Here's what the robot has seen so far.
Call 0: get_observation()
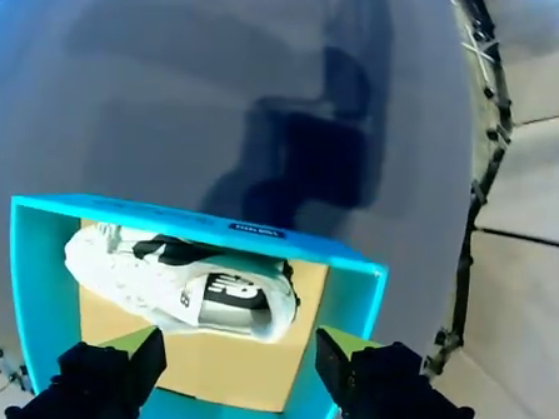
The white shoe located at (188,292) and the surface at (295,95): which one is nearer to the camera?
The white shoe located at (188,292).
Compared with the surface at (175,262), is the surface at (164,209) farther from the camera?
Yes.
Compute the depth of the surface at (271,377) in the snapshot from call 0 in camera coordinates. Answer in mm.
336 mm.
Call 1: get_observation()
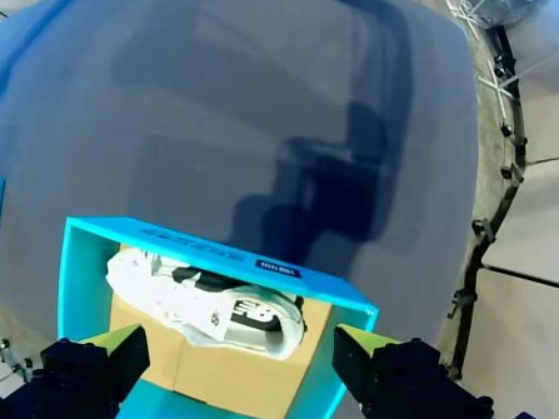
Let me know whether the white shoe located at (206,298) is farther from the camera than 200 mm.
Yes.
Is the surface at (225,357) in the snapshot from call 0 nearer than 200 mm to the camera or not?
No.
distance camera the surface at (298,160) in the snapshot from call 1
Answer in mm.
395 mm.
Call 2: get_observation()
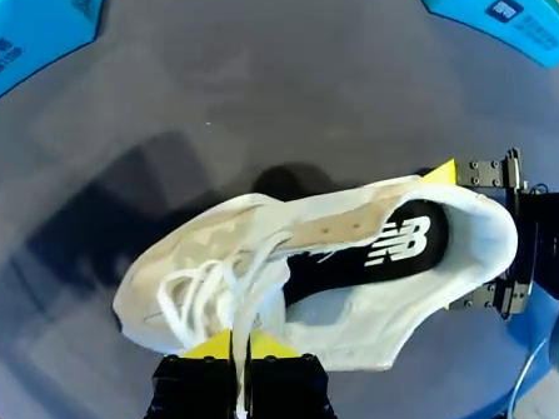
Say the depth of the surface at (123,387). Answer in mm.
210 mm.
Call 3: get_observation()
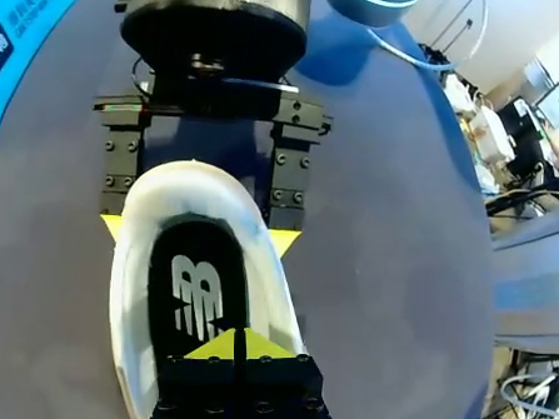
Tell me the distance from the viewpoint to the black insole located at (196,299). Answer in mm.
141 mm.
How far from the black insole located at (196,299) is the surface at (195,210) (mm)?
70 mm.
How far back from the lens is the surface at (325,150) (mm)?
246 mm.
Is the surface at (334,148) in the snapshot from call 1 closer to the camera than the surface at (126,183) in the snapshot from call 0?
No.
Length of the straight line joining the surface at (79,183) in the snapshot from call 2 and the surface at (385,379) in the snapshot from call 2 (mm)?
382 mm.
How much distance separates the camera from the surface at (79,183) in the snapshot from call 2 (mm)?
206 mm.
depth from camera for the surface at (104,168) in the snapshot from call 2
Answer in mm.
208 mm.
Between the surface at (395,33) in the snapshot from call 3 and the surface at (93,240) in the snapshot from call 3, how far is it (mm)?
565 mm.
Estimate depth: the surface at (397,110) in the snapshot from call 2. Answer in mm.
225 mm.
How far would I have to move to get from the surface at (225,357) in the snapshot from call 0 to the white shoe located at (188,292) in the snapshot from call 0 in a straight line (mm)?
171 mm.
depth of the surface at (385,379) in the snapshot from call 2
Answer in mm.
228 mm.
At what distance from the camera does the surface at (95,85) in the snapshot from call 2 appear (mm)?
205 mm.
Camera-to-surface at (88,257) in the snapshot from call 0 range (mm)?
239 mm.
